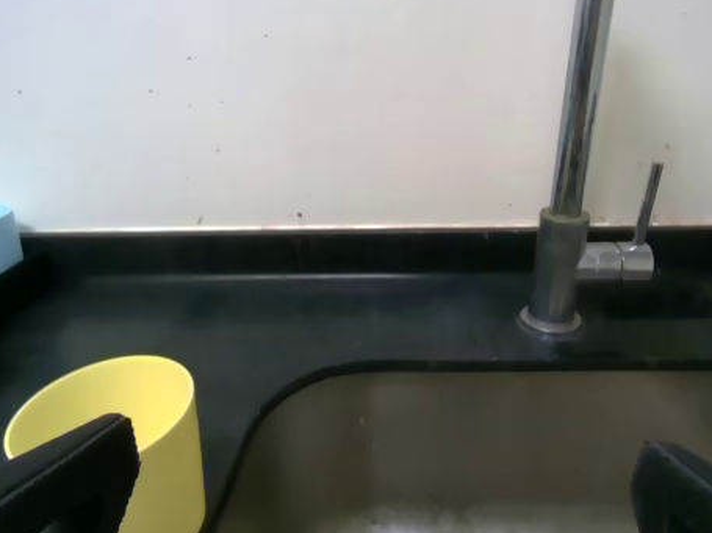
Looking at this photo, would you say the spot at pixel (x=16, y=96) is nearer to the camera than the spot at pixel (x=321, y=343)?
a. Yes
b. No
b.
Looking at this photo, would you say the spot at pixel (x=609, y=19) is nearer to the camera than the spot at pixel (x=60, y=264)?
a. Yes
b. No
a.
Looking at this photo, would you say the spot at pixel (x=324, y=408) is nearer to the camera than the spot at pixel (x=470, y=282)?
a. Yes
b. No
a.
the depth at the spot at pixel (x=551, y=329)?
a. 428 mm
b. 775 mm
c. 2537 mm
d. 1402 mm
a.
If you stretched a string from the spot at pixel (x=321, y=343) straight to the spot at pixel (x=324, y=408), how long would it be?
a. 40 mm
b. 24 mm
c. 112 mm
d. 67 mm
d.
